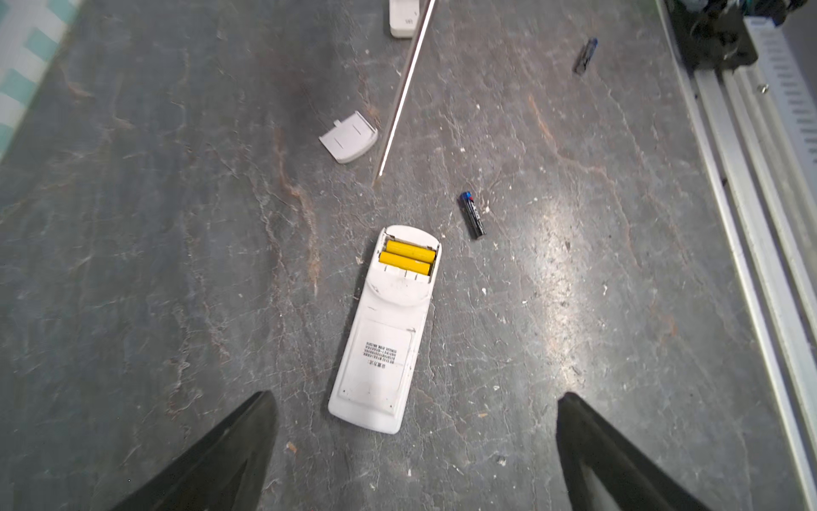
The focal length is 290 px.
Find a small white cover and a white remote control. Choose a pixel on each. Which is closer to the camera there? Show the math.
Small white cover: pixel (349, 137), depth ≈ 28.9 cm
White remote control: pixel (384, 327), depth ≈ 22.4 cm
Comparison: 22.4 < 28.9
Closer: white remote control
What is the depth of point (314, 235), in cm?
26.3
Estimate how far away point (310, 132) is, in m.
0.295
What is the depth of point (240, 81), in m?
0.315
